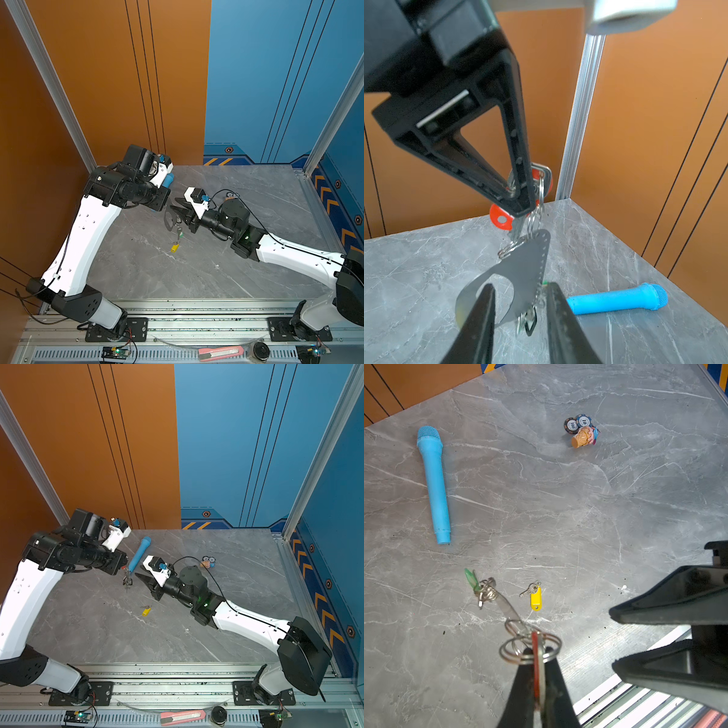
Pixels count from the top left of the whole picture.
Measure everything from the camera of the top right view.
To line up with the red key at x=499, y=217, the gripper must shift left.
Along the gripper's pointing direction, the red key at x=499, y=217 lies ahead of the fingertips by 4.6 centimeters.
